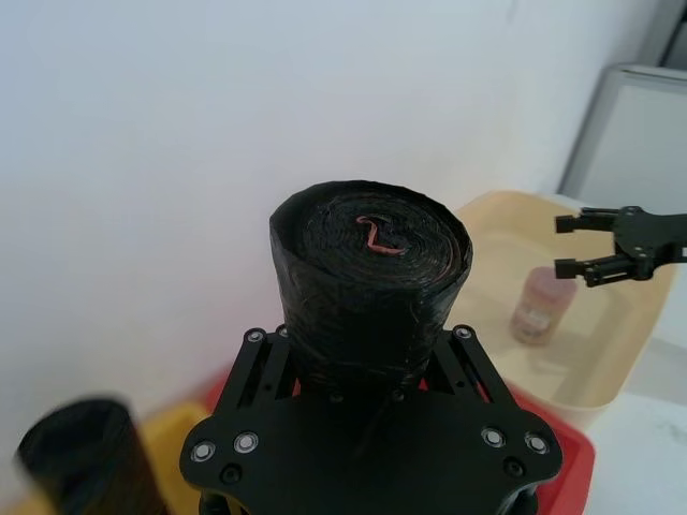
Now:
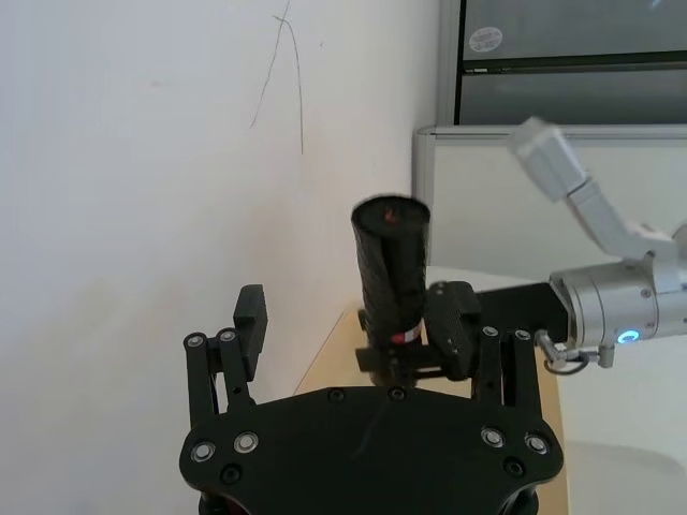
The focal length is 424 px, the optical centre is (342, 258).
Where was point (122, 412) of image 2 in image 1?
[351, 148]
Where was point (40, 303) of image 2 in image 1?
[346, 41]
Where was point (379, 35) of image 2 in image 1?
out of view
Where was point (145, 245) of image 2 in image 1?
[397, 39]
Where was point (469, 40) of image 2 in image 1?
out of view
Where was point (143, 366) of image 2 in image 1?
[368, 125]
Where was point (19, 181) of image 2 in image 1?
out of view
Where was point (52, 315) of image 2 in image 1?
[347, 53]
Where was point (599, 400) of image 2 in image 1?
out of view
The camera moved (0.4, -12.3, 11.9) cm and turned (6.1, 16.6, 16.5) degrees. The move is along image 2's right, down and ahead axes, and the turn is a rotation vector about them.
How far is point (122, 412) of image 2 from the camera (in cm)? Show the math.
Match in image 1: (351, 148)
Lens distortion: small
Corrected for the turn = (351, 148) rotated by (-6.1, -16.6, -16.5) degrees = (202, 211)
Disparity in y = 211 - 412 = -201 px
Pixels from centre = 211 - 258 = -47 px
Depth = (focal length * move down - pixels from centre * move ahead) / disparity = (424 * (-12.3) - (-47) * 11.9) / (-201) = (-5215.2 - (-559.3)) / (-201) = -4655.9 / (-201) = 23.2 cm
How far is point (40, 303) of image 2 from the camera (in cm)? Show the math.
Match in image 1: (346, 41)
Lens distortion: small
Corrected for the turn = (346, 41) rotated by (-6.1, -16.6, -16.5) degrees = (167, 109)
Disparity in y = 109 - 303 = -194 px
Pixels from centre = 109 - 258 = -149 px
Depth = (focal length * move down - pixels from centre * move ahead) / disparity = (424 * (-12.3) - (-149) * 11.9) / (-194) = (-5215.2 - (-1773.1)) / (-194) = -3442.1 / (-194) = 17.7 cm
